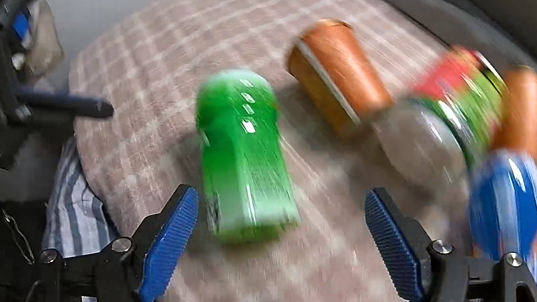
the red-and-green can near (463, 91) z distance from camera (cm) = 15.1
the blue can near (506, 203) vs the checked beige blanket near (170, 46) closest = blue can
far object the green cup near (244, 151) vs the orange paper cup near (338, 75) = orange paper cup
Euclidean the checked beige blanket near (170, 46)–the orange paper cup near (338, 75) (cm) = 22.2
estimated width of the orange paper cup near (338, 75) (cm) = 5.7
